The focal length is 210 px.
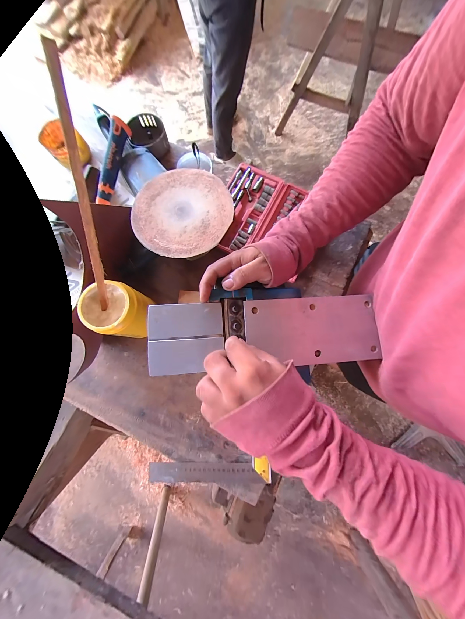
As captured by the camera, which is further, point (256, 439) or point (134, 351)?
point (134, 351)

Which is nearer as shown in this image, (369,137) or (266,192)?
(369,137)

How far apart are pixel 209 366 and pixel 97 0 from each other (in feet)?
9.418

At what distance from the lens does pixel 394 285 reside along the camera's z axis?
25.4 cm

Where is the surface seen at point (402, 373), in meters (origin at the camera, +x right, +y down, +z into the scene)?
(0.219, 0.082, 0.264)

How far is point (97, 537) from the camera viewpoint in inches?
41.28

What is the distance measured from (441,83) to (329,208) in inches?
5.45

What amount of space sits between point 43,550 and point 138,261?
2.404 feet

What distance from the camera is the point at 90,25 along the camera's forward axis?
153.8cm

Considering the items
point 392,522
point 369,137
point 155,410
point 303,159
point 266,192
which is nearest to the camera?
point 392,522

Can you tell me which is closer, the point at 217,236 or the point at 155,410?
the point at 217,236

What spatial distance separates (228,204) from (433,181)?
265 millimetres

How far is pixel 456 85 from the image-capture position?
185 millimetres

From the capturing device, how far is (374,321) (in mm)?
321

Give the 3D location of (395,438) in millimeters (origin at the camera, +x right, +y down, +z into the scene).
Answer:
(917, 726, 1151)

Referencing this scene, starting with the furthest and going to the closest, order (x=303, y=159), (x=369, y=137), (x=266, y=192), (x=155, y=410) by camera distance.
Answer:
(x=303, y=159)
(x=266, y=192)
(x=155, y=410)
(x=369, y=137)

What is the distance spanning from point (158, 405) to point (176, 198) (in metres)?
0.424

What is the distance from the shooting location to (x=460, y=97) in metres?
0.171

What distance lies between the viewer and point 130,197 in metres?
0.544

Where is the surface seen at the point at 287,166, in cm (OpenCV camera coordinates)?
(38.0, -99.3, 142.3)

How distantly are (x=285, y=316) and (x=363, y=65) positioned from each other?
149.0 centimetres

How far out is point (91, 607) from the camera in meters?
0.464

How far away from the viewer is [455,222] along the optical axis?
170mm
